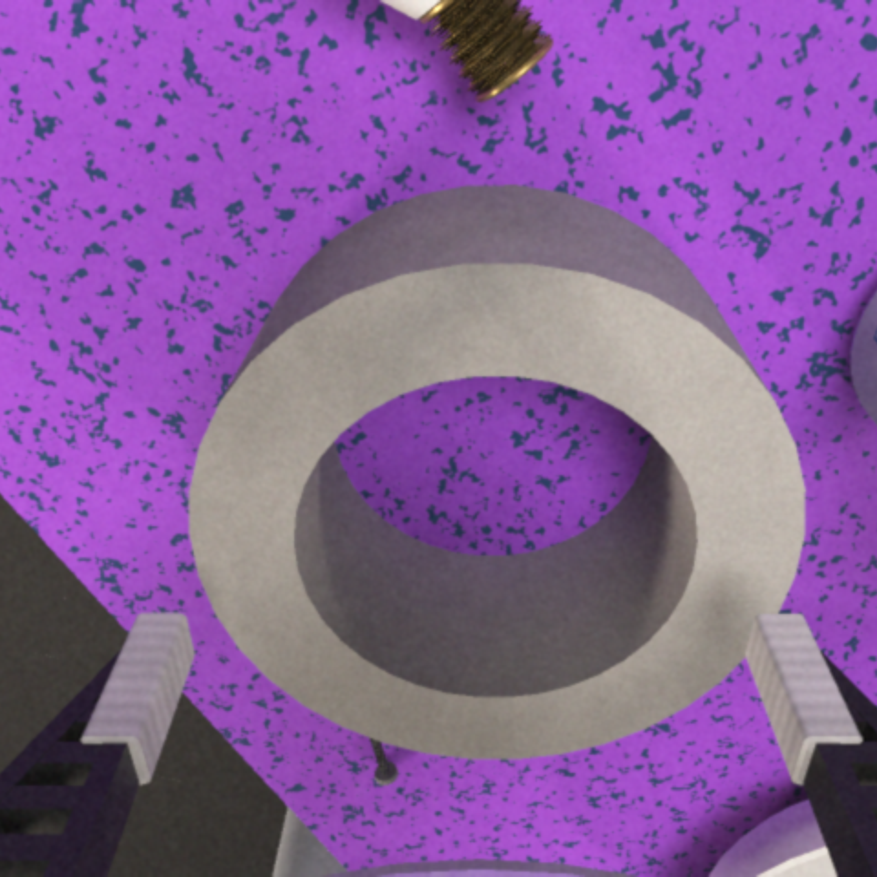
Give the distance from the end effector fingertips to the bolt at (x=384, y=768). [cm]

13.5 cm

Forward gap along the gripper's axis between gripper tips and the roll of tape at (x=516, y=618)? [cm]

4.4 cm

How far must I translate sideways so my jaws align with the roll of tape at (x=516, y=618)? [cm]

right 1.1 cm

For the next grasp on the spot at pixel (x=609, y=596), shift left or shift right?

right

